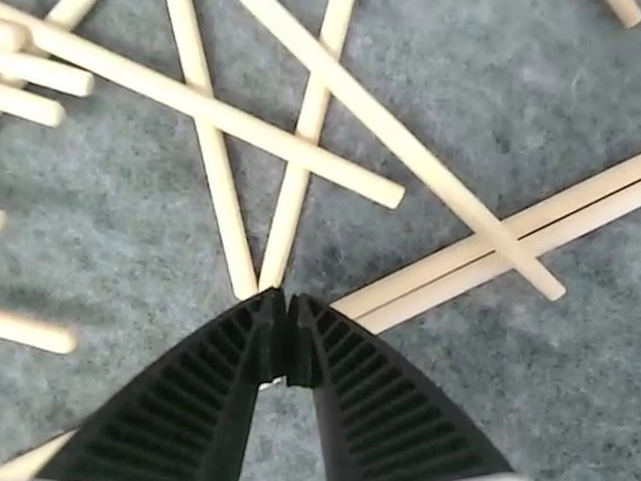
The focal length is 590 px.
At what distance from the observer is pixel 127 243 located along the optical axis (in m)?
0.14

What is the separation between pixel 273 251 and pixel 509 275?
2.33 inches

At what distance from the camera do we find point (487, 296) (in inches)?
5.88

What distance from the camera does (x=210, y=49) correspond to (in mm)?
138

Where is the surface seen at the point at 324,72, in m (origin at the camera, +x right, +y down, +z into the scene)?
(0.001, -0.039, 0.135)

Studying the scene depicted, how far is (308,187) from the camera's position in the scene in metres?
0.14

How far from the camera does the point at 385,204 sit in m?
0.14

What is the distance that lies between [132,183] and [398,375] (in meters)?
0.08

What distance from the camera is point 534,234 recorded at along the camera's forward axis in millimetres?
146

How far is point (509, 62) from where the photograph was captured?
145 millimetres

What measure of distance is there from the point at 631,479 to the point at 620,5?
4.69 inches

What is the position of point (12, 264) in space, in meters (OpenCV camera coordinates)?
(-0.072, 0.006, 0.139)

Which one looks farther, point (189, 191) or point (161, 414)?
point (189, 191)

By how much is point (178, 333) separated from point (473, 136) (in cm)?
8.6

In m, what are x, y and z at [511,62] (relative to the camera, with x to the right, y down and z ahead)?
(0.047, -0.044, 0.145)

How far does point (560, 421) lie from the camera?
154 mm

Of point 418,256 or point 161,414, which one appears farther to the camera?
point 418,256

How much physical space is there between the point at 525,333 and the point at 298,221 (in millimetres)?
64

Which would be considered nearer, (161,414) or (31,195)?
(161,414)

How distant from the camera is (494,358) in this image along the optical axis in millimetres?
151

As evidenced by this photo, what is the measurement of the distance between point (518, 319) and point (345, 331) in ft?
0.19
